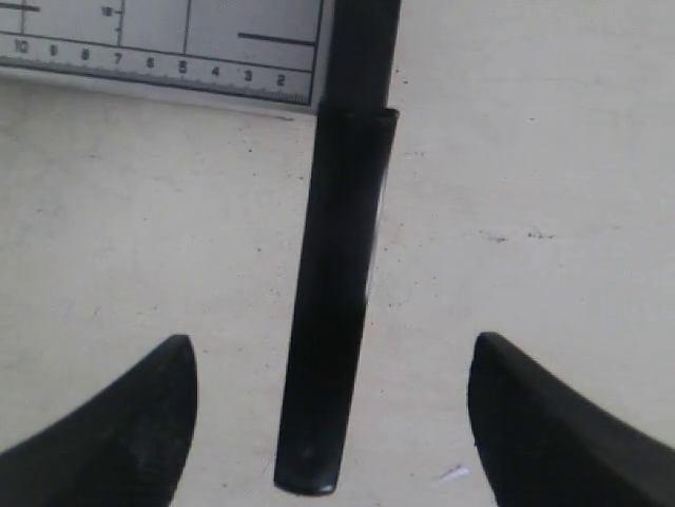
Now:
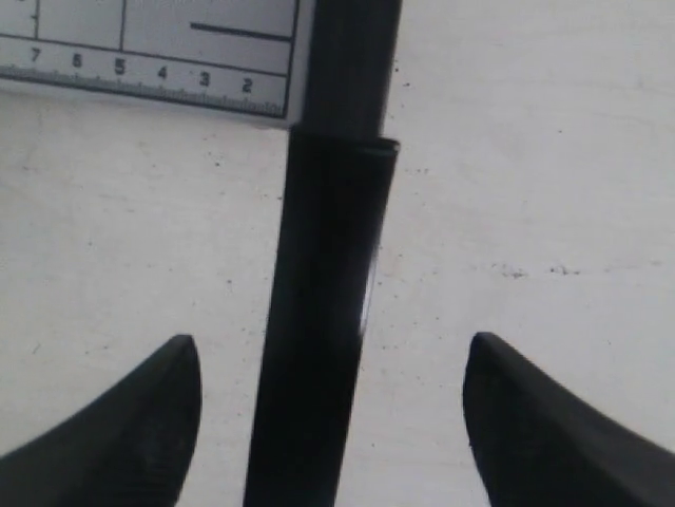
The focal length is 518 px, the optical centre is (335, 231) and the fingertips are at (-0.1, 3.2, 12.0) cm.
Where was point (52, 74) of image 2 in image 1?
[131, 73]
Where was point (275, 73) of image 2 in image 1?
[303, 70]
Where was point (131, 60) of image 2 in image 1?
[192, 62]
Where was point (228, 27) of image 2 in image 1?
[267, 36]
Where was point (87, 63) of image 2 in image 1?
[157, 65]
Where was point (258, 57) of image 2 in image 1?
[290, 58]
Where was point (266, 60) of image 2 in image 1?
[296, 60]
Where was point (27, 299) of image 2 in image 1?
[90, 268]
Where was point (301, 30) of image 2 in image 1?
[323, 33]
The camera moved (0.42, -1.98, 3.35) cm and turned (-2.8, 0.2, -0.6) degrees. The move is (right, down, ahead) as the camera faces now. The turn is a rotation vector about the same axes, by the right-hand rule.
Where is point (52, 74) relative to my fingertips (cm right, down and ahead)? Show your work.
Match in image 1: (131, 73)
Lens distortion: small
With the camera's turn undone = (131, 73) rotated by (2.8, -0.2, 0.6) degrees = (127, 42)
Disparity in x = 127 - 52 = 75 px
Pixels from centre = 127 - 335 = -208 px
Depth = (focal length · move right - pixels from centre · move ahead) / disparity = (518 · 0.42 - (-208) · 3.35) / 75 = (217.56 - (-696.8)) / 75 = 914.36 / 75 = 12.2 cm
Right of the camera = (x - centre x) · depth / focal length = (52 - 335) · 12.2 / 518 = -6.7 cm
Down from the camera = (y - centre y) · depth / focal length = (74 - 231) · 12.2 / 518 = -3.7 cm
From the fingertips = (right, down, depth) - fingertips = (-6.7, -3.7, 12.2) - (-0.1, 3.2, 12.0) = (-6.6, -6.9, 0.2) cm
Between the fingers? no
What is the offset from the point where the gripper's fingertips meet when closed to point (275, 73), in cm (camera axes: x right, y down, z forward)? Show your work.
Match in image 1: (303, 70)
Lens distortion: small
With the camera's turn undone = (303, 70) rotated by (2.8, -0.2, 0.6) degrees = (302, 41)
Disparity in y = 41 - 73 = -32 px
Pixels from centre = 41 - 231 = -190 px
Depth = (focal length · move down - pixels from centre · move ahead) / disparity = (518 · (-1.98) - (-190) · 3.35) / (-32) = (-1025.64 - (-636.5)) / (-32) = -389.14 / (-32) = 12.2 cm
Right of the camera = (x - centre x) · depth / focal length = (275 - 335) · 12.2 / 518 = -1.4 cm
Down from the camera = (y - centre y) · depth / focal length = (73 - 231) · 12.2 / 518 = -3.7 cm
From the fingertips = (right, down, depth) - fingertips = (-1.4, -3.7, 12.2) - (-0.1, 3.2, 12.0) = (-1.3, -6.9, 0.2) cm
Between the fingers? no
